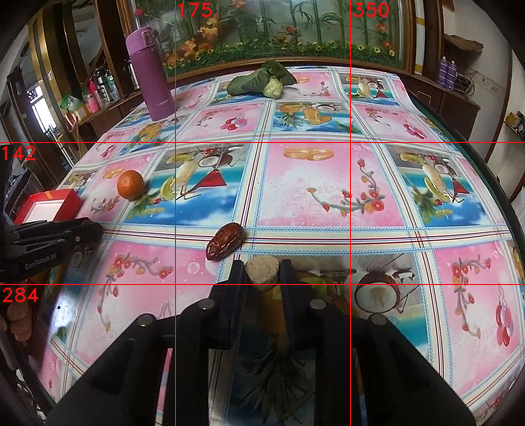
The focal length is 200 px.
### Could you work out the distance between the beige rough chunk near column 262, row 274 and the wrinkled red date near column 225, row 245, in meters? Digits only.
0.035

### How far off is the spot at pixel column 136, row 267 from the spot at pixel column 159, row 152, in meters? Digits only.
0.187

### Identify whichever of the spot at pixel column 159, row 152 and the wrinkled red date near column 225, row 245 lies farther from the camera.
spot at pixel column 159, row 152

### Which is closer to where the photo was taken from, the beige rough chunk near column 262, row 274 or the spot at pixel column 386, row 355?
spot at pixel column 386, row 355

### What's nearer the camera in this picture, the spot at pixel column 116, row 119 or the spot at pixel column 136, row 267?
spot at pixel column 136, row 267

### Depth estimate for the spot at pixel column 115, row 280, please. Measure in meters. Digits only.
0.137

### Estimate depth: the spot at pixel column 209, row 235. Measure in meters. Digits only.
0.157

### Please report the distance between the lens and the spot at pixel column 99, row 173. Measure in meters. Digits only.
0.273

